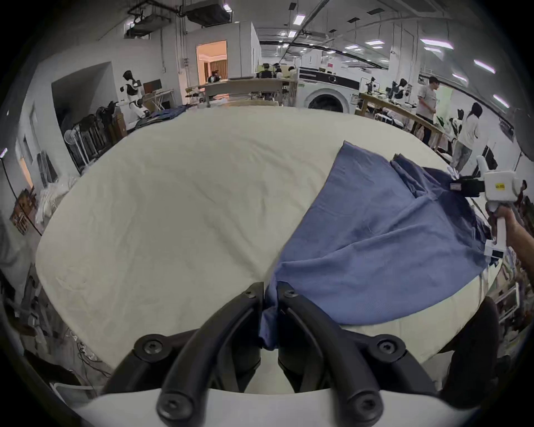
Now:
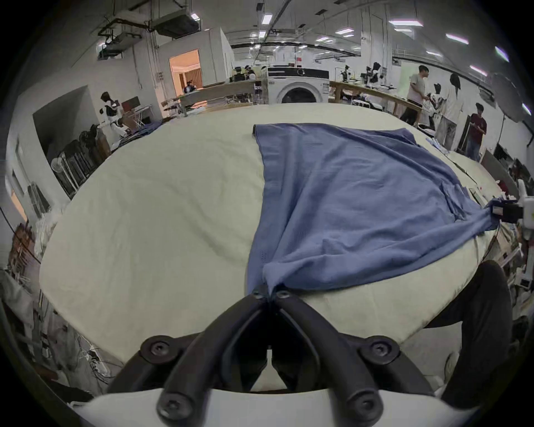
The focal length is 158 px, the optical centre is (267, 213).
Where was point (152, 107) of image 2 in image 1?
[174, 92]
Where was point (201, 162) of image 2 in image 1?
[231, 165]
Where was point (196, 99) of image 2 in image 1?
[220, 90]
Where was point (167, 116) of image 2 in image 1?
[187, 102]
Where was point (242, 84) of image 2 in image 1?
[269, 81]
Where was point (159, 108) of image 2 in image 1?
[180, 94]
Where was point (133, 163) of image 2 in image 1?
[150, 151]
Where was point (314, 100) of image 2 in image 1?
[341, 109]
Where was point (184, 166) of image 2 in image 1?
[211, 167]
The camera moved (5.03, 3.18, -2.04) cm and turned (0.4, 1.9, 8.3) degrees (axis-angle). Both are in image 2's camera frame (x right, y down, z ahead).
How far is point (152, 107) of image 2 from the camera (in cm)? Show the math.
Match in image 1: (174, 92)
Lens distortion: too large to triangulate
Depth by eye ≈ 361.1 cm
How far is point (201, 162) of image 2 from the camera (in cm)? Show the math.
Match in image 1: (231, 165)
Lens distortion: too large to triangulate
Depth by eye ≈ 31.4 cm
